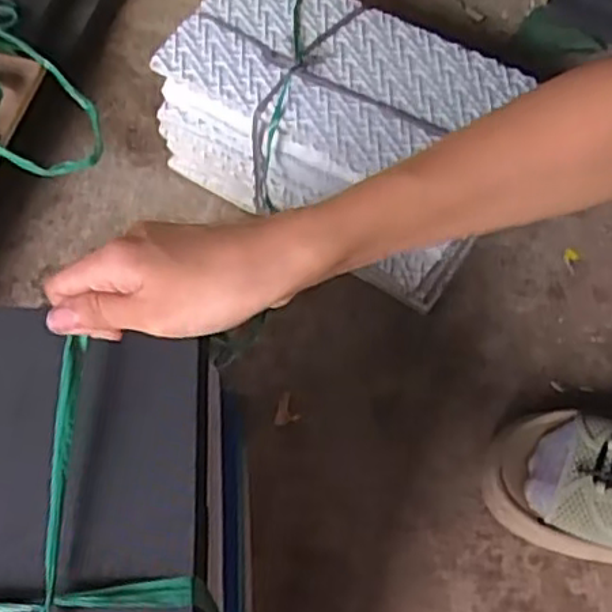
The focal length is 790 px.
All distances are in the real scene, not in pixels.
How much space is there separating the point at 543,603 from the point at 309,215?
14.87 inches

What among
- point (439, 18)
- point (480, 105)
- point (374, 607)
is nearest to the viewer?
point (374, 607)

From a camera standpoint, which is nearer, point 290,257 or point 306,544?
point 290,257

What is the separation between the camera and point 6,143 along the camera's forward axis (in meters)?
0.688

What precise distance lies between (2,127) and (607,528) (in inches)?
22.92

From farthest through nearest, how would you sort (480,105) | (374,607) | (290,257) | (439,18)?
(439,18) > (480,105) > (374,607) > (290,257)

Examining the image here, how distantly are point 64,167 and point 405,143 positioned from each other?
0.289 meters

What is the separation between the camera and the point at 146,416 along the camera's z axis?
368mm

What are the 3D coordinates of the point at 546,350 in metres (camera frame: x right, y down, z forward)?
(0.200, 0.037, 0.654)

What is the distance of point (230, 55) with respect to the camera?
0.652m

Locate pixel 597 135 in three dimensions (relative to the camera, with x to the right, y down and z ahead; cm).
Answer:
(13.2, -7.7, 35.2)

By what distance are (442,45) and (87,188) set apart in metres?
0.347

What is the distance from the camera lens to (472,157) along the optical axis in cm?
35.4

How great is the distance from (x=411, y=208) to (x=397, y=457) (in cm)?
32.1

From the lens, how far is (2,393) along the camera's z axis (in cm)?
36.8

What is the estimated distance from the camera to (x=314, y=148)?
0.631 meters

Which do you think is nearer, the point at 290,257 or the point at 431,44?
the point at 290,257

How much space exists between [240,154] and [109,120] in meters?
0.172

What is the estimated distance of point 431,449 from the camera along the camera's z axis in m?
0.622

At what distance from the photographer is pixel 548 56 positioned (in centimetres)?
82.0

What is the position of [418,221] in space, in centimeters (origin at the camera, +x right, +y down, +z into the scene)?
(5.0, -3.8, 34.7)

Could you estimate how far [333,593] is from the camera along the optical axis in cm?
57.2

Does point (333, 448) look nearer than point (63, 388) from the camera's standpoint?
No
